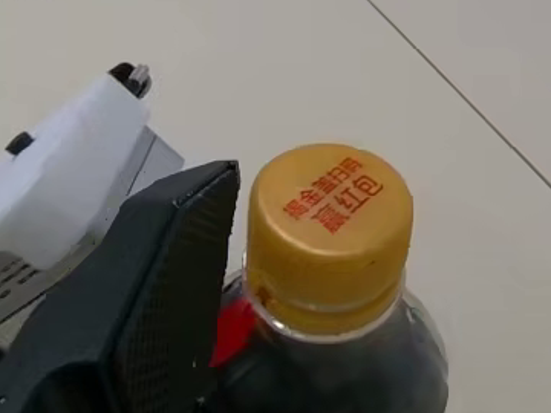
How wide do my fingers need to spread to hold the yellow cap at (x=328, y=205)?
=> about 2.8 cm
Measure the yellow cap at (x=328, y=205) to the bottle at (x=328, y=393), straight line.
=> about 4.0 cm
